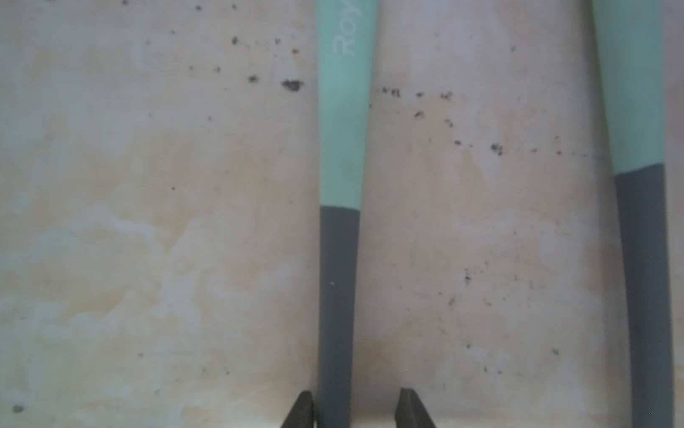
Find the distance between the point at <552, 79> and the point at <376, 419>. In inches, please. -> About 4.6 inches
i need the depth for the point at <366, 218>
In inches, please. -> About 3.6 inches
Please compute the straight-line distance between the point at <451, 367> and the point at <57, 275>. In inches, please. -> About 5.2 inches
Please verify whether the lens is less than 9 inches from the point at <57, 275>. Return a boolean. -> True
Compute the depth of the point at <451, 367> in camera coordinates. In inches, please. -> About 3.5 inches
